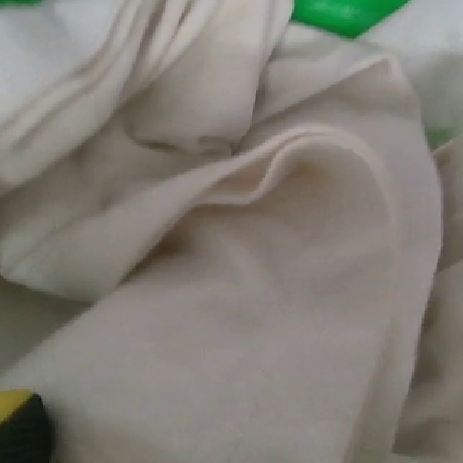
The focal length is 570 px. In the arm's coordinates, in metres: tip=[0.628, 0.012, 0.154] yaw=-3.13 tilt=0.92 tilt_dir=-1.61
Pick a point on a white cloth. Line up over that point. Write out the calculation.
White cloth: at (222, 350)
Spot straight below the gripper: (260, 422)
Offset right in the picture: about -0.006 m
Offset up in the picture: about 0.010 m
Picture right, in the arm's axes = (cos(yaw), sin(yaw)) = (cos(-3.13), sin(-3.13)) = (-1.000, -0.012)
Picture up, in the arm's axes = (-sin(yaw), cos(yaw)) = (0.012, -1.000)
Move = offset right * picture right + offset up * picture up = -0.006 * (-1.000, -0.012) + 0.010 * (0.012, -1.000) = (0.006, -0.010) m
Target = tip + move = (0.628, 0.012) + (0.006, -0.010) = (0.634, 0.002) m
Distance to move = sqrt(0.006^2 + (-0.010)^2) = 0.012 m
Lined up before moving (within 0.02 m)? 0.012 < 0.02, so yes
